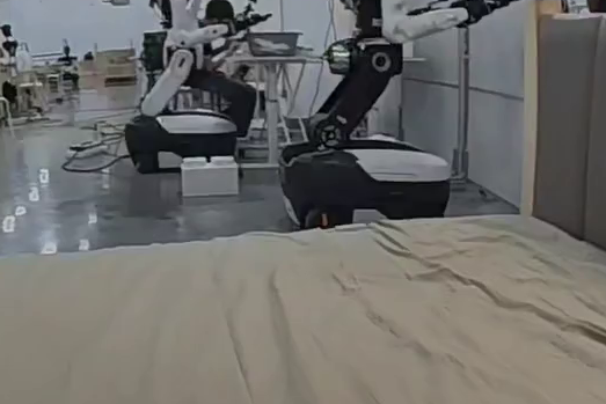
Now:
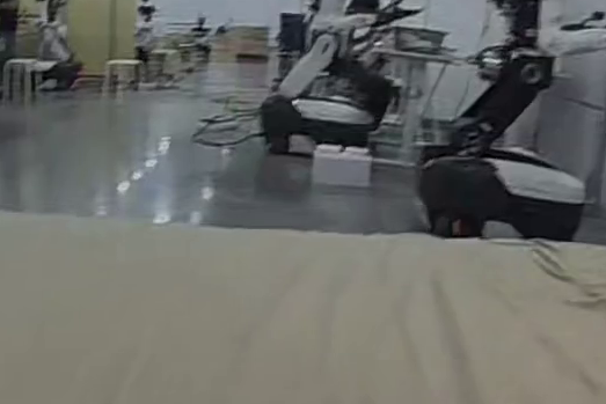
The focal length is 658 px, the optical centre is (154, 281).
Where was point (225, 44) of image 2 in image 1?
[93, 70]
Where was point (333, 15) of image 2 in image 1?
[186, 30]
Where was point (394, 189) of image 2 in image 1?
[263, 191]
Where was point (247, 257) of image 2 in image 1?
[85, 278]
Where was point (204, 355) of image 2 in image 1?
[34, 378]
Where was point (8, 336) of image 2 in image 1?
out of view
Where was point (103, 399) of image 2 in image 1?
out of view
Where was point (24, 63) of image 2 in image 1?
out of view
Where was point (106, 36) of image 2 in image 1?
out of view
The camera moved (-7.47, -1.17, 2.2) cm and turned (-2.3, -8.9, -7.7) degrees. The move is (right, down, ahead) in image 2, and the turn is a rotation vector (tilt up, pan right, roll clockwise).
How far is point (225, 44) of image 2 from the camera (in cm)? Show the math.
In image 1: (93, 70)
Lens distortion: too large to triangulate
Depth by eye ≈ 645.3 cm
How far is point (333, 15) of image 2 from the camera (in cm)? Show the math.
In image 1: (186, 30)
Lens distortion: too large to triangulate
Depth by eye ≈ 375.0 cm
